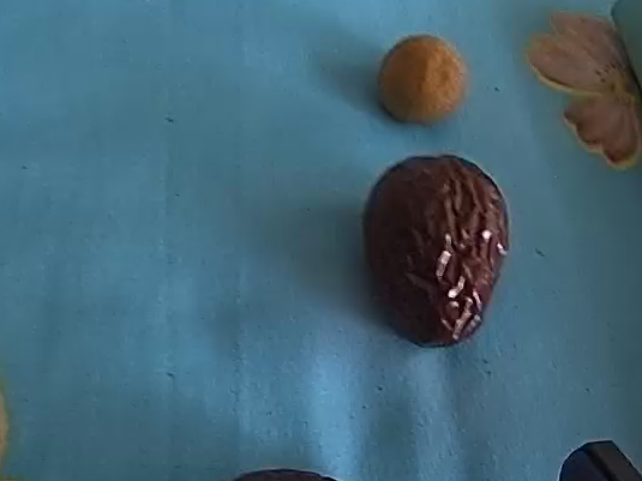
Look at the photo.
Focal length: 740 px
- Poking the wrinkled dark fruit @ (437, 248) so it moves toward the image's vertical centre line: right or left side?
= right
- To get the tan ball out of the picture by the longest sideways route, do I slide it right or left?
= left
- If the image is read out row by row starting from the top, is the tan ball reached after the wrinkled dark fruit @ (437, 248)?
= no
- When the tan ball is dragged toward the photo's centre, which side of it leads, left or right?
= left
